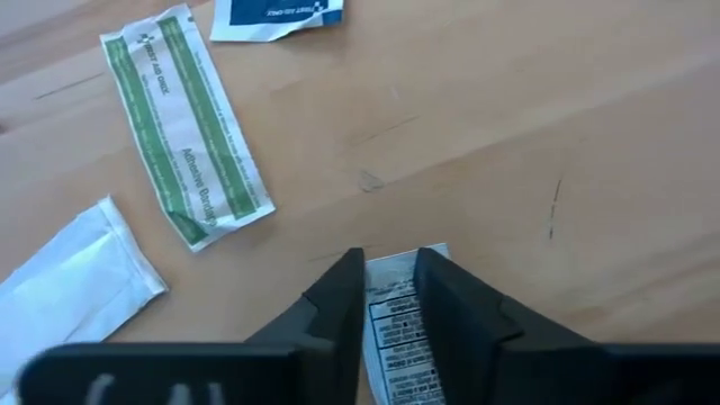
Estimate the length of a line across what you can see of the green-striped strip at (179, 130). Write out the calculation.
True size ≈ 3.5 cm
Endpoints: (138, 148), (232, 108)
Apparent size = sqrt((232 - 138)^2 + (148 - 108)^2) = 102 px
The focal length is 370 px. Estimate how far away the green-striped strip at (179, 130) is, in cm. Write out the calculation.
Distance = focal length * true size / apparent size = 370 * 3.5 / 102 = 12.7 cm
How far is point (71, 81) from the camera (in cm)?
12.9
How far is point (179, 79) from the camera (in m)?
0.12
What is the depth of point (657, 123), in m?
0.10
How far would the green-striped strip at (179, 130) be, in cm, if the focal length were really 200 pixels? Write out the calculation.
Distance = focal length * true size / apparent size = 200 * 3.5 / 102 = 6.9 cm
